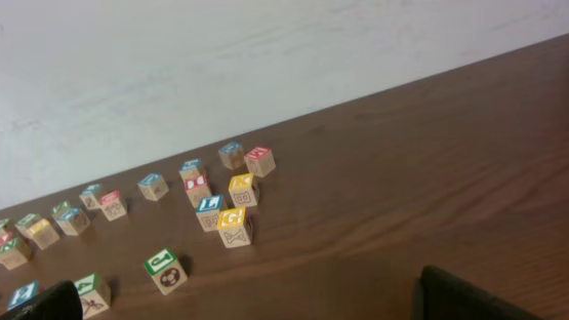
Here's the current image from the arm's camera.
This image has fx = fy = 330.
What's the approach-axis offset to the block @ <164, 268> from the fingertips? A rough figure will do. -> ~19 centimeters
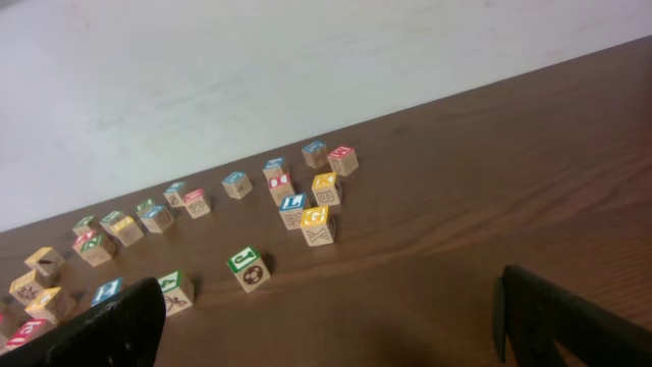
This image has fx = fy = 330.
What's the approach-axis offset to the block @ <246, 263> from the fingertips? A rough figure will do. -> ~19 centimeters
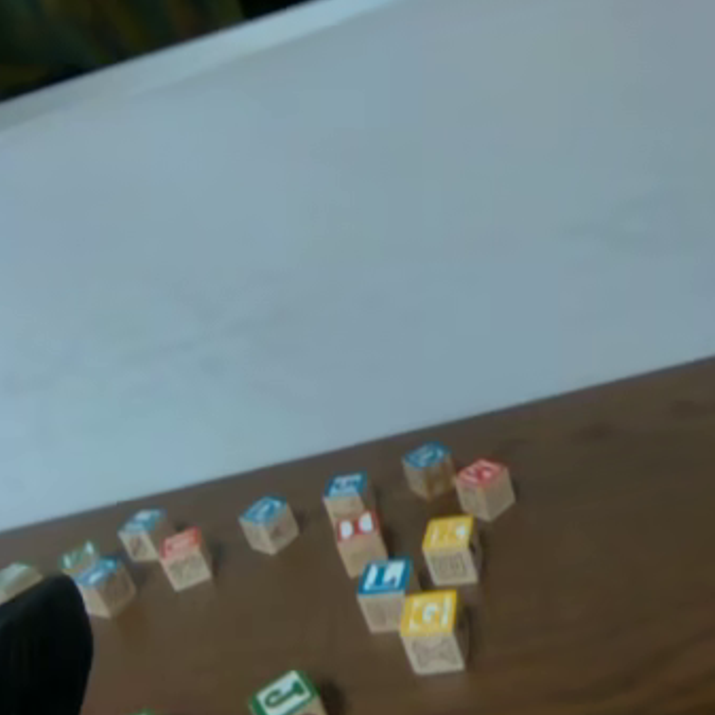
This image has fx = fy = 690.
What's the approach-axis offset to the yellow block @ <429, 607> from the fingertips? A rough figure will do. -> ~22 centimeters
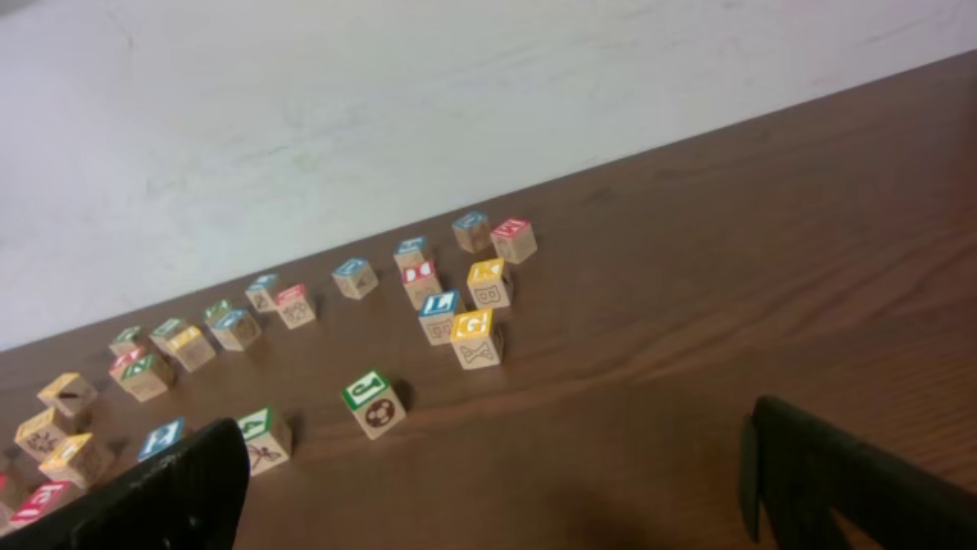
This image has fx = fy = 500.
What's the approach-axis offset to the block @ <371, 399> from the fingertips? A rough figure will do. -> ~19 centimeters
